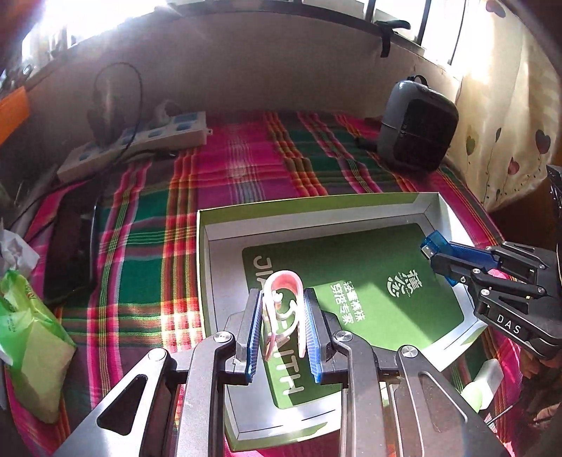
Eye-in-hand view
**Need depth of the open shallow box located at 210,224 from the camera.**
15.1 cm

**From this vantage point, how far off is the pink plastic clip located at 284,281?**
12.1 cm

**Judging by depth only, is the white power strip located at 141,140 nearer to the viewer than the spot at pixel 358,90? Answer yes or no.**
Yes

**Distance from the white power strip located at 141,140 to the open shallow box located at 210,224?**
19.1 cm

